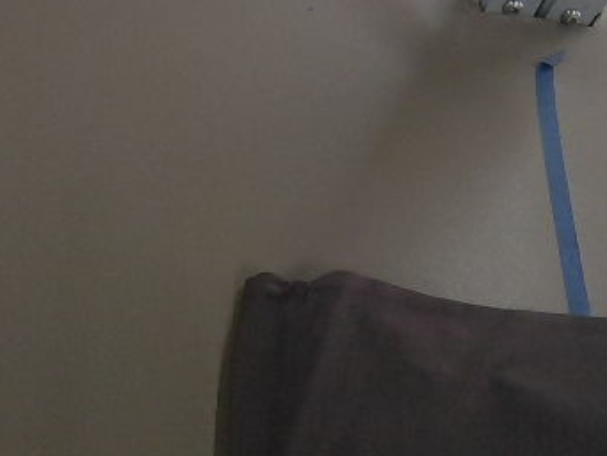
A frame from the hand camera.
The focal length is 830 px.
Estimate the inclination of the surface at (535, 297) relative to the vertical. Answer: About 90 deg
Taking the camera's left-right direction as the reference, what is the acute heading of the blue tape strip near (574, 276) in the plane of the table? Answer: About 88 deg
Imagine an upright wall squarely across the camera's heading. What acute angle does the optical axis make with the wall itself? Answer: About 31 deg
